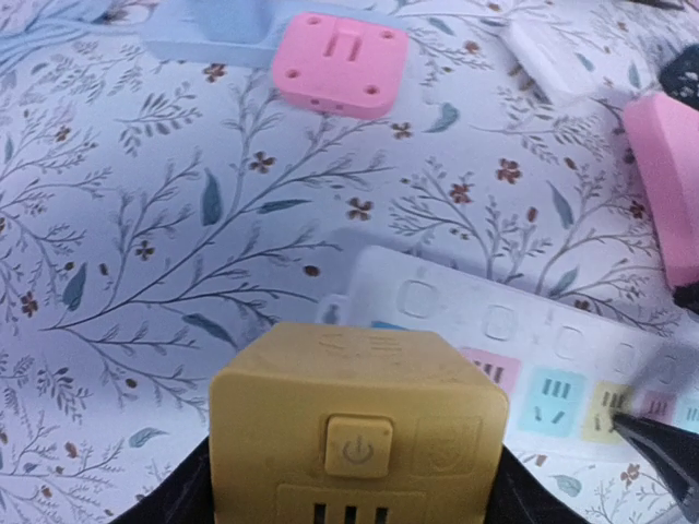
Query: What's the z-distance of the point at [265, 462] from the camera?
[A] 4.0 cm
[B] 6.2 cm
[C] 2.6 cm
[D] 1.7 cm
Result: B
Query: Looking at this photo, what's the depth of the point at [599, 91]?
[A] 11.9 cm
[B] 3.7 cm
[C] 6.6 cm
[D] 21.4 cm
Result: D
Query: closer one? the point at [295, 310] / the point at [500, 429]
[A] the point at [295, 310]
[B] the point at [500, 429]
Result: B
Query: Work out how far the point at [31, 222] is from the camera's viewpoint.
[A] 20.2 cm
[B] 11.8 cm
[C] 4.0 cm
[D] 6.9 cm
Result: A
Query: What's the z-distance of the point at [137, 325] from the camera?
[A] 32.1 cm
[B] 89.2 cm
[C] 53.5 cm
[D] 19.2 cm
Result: D
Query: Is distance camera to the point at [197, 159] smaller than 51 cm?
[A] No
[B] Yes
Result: B
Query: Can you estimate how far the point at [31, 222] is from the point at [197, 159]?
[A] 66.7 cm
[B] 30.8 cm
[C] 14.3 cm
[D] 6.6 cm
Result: C
